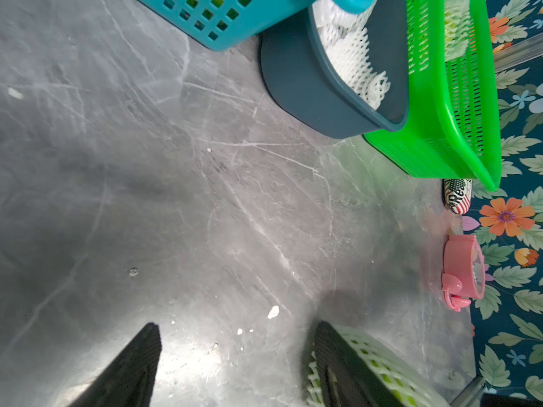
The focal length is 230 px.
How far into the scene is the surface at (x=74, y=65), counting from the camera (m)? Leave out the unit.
0.115
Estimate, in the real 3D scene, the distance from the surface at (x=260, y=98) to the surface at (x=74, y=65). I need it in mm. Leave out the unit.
138
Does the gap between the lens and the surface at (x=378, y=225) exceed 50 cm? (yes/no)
no
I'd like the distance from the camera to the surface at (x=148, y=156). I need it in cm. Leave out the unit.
13.8
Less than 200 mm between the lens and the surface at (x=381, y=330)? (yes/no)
no
